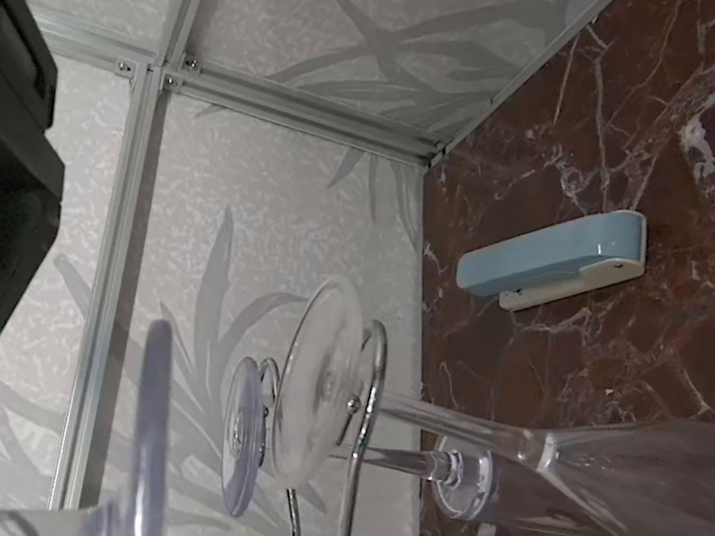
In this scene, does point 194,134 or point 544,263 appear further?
point 194,134

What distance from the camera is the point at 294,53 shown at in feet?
2.77

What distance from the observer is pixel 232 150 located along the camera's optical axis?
0.86 meters

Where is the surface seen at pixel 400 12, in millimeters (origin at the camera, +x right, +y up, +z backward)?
(35, 266, -809)

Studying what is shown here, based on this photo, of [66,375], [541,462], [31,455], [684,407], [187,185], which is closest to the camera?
[541,462]

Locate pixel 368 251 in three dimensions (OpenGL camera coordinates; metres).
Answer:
(0.005, 0.018, -0.900)

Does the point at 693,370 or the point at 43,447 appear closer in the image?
the point at 693,370

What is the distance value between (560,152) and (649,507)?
0.50 m

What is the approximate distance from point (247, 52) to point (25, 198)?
75.5 cm

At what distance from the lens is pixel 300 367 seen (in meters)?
0.24

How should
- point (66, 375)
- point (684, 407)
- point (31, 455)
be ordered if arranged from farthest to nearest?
point (66, 375)
point (31, 455)
point (684, 407)

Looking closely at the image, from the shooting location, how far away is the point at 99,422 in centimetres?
63.9

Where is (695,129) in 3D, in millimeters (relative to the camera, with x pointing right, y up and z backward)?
(232, 91, -595)

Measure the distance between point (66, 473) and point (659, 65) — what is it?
608 mm

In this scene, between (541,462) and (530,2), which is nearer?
(541,462)

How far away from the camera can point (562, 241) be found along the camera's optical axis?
1.961ft

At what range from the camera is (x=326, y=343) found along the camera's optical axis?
9.04 inches

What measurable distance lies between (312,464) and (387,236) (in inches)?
28.51

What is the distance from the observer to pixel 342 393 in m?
0.21

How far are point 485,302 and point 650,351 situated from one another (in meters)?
0.20

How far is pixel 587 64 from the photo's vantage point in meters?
0.72

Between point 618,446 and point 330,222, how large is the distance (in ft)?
2.16

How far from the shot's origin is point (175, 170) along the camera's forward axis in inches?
31.67
